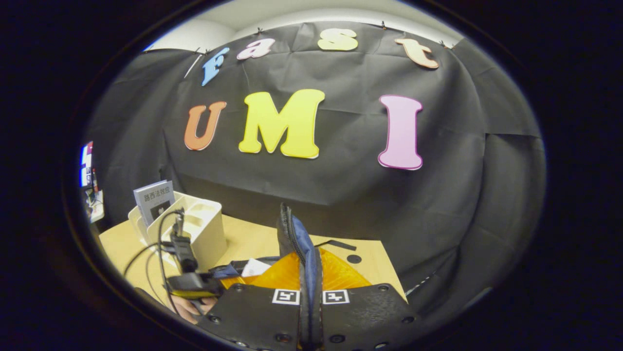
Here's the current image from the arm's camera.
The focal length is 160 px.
Query: Compare the depth of the spot at pixel x=204, y=186 and the spot at pixel x=363, y=291. Which is farther?
A: the spot at pixel x=204, y=186 B: the spot at pixel x=363, y=291
Result: A
Query: Taking depth into account, what's the distance between the spot at pixel x=229, y=187 and the spot at pixel x=430, y=268?
A: 48.8 cm B: 104.3 cm C: 22.8 cm D: 222.9 cm
Result: B
Query: What's the range from the camera to the spot at pixel x=240, y=134?
A: 18.9 cm B: 10.6 cm C: 60.8 cm D: 33.9 cm
Result: C
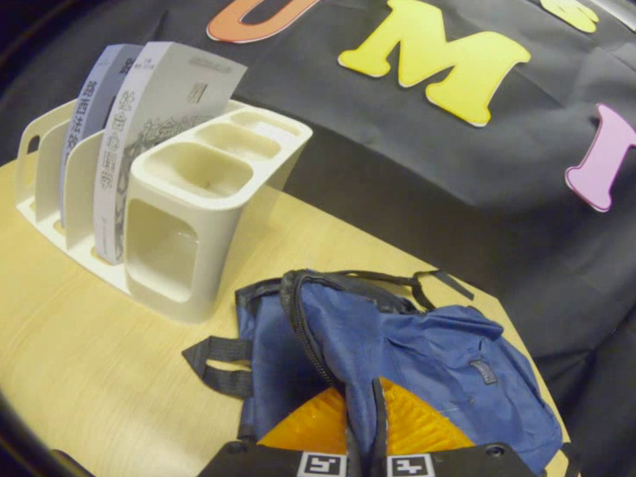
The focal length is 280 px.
Query: Compare the depth of the spot at pixel x=187, y=454 and the spot at pixel x=578, y=387. Which is farther?
A: the spot at pixel x=578, y=387 B: the spot at pixel x=187, y=454
Result: A
Query: Taking depth into account, what's the distance between the spot at pixel x=187, y=454 and the spot at pixel x=591, y=377?
A: 186.9 cm B: 21.8 cm C: 44.6 cm D: 91.3 cm
Result: D
Query: What's the range from the camera to the spot at pixel x=532, y=301?
A: 95.9 cm B: 55.5 cm
Result: B
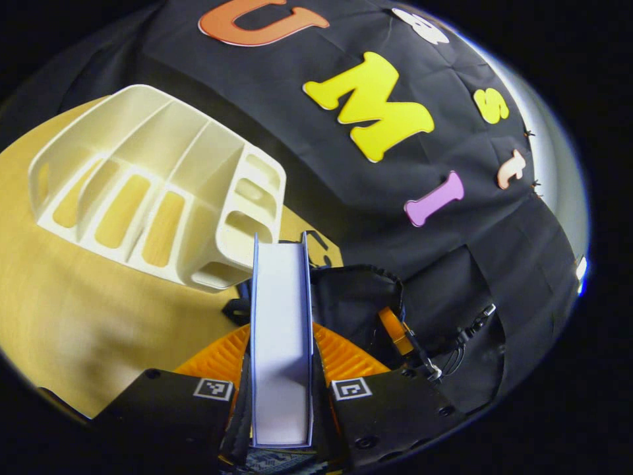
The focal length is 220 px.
Query: Compare the depth of the spot at pixel x=179, y=138 and the spot at pixel x=402, y=115. Which is farther?
A: the spot at pixel x=179, y=138 B: the spot at pixel x=402, y=115
Result: B
Query: Taking depth into account, what's the distance between the spot at pixel x=285, y=355 and the spot at pixel x=402, y=115?
A: 302.0 cm B: 146.5 cm C: 622.3 cm D: 71.1 cm
Result: D
Query: What's the range from the camera to the spot at pixel x=392, y=135?
A: 55.9 cm B: 25.5 cm
Result: A
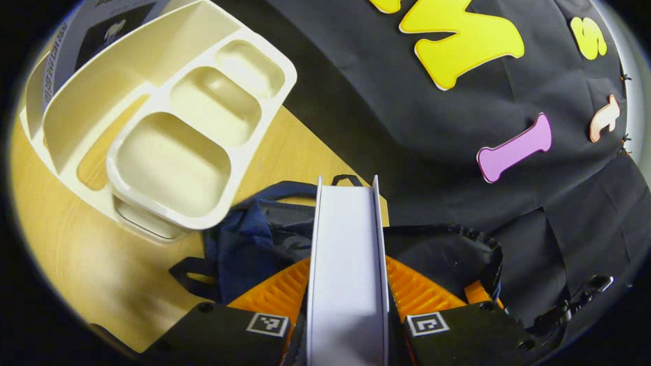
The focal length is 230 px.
Query: Compare the depth of the spot at pixel x=259, y=108 and the spot at pixel x=294, y=173. Which is farther?
A: the spot at pixel x=294, y=173 B: the spot at pixel x=259, y=108
Result: A
Query: Taking depth into account, what's the distance between the spot at pixel x=265, y=148 and the spot at pixel x=294, y=173?
A: 4.4 cm B: 8.6 cm
Result: B
Query: What's the range from the camera to the spot at pixel x=272, y=35?
A: 36.1 cm B: 20.2 cm C: 64.4 cm D: 114.9 cm
Result: A
